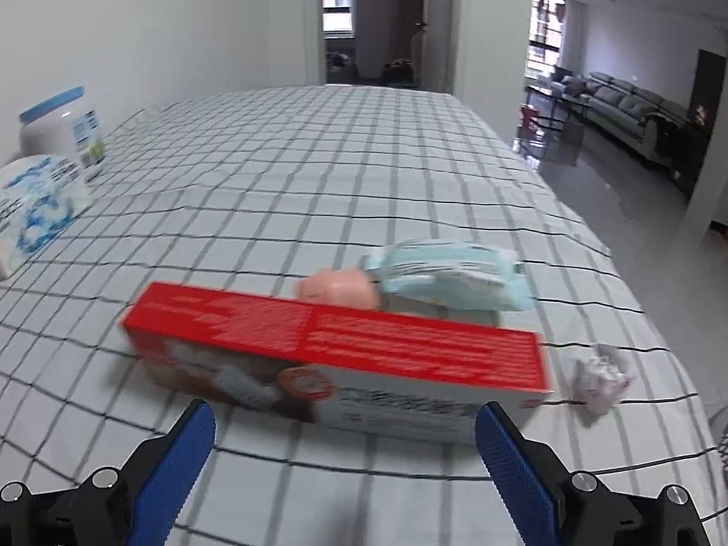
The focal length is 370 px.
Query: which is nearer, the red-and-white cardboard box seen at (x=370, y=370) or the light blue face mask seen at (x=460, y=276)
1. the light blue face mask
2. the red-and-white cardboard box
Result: 2
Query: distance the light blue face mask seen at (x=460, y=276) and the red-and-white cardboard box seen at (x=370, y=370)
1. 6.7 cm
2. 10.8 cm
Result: 2
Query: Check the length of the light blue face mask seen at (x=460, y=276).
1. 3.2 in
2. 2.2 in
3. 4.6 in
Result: 3
